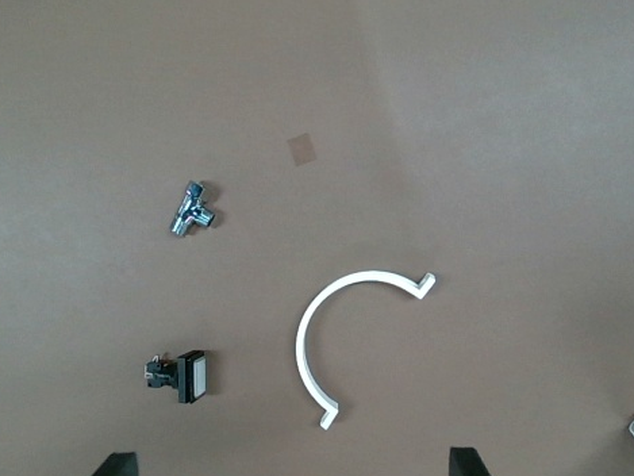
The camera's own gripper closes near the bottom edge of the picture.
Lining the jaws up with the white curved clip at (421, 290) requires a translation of 103 millimeters right and 2 millimeters up.
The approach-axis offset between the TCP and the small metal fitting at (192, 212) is 392 millimeters.
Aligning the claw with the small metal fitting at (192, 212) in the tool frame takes 134 millimeters left and 80 millimeters up.
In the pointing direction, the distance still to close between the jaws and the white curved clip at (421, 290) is 375 millimeters.
